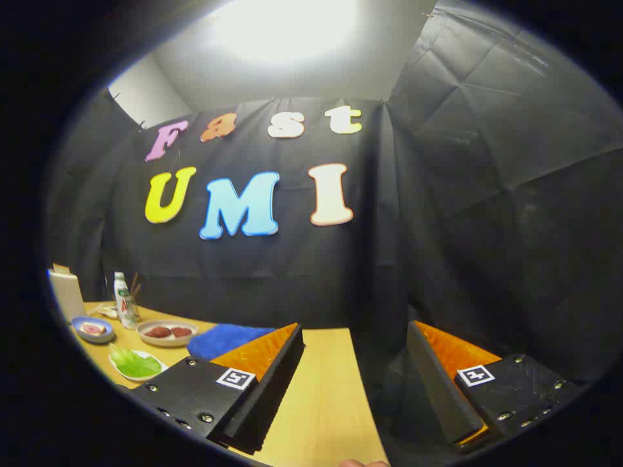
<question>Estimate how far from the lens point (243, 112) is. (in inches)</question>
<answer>Point (243, 112) sits about 27.0 inches away.</answer>
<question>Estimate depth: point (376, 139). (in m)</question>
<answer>Point (376, 139) sits about 0.562 metres away.</answer>
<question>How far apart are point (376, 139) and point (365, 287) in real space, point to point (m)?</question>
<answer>Estimated: 0.524 metres.</answer>
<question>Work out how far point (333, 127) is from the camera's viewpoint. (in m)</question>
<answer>0.599 metres, roughly.</answer>
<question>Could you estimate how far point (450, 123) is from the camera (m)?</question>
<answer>Point (450, 123) sits about 0.422 metres away.</answer>
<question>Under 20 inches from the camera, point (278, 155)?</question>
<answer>No.</answer>
